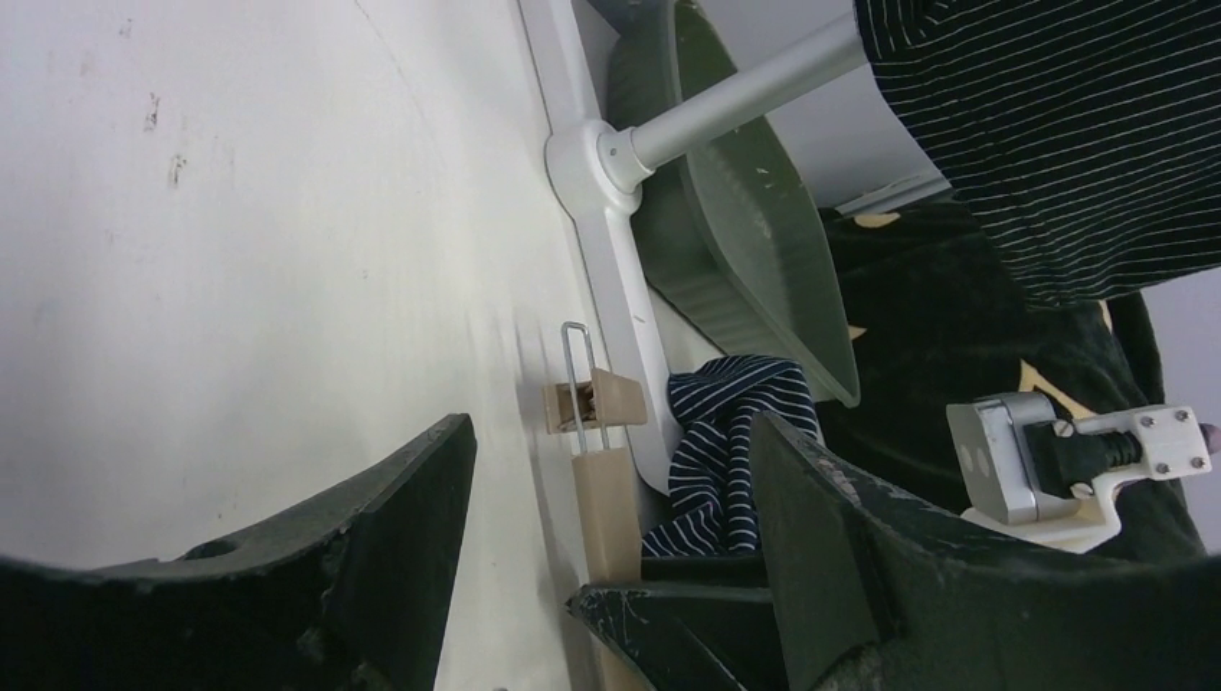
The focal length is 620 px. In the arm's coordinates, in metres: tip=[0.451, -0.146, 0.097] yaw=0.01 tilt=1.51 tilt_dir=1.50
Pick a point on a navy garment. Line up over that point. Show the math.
Navy garment: pixel (743, 385)
Spot straight below the gripper: (384, 500)
Offset right in the picture ≈ 0.162 m
Offset up in the picture ≈ 0.098 m
Picture right, in the arm's axes = (cos(yaw), sin(yaw)) = (cos(0.01), sin(0.01)) = (1.000, 0.010)
Picture up, in the arm's axes = (-sin(yaw), cos(yaw)) = (-0.010, 1.000)
Move = offset right × picture right + offset up × picture up = 0.162 × (1.000, 0.010) + 0.098 × (-0.010, 1.000) = (0.161, 0.100) m
Target = tip + move = (0.451, -0.146) + (0.161, 0.100) = (0.612, -0.046) m
Length of the move = √(0.161² + 0.100²) = 0.190 m
Lined up already (within 0.02 m)? 0.190 ≥ 0.02, so no
